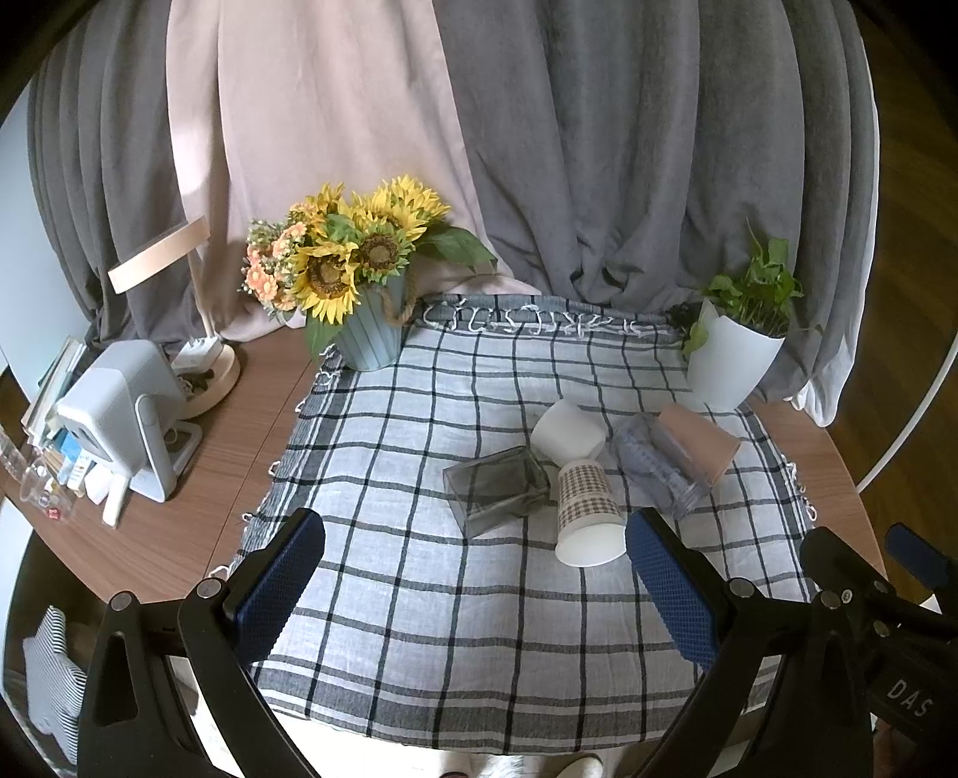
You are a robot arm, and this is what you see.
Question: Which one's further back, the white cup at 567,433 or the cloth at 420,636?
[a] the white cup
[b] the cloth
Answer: [a] the white cup

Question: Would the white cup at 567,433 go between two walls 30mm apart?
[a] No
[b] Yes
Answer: [a] No

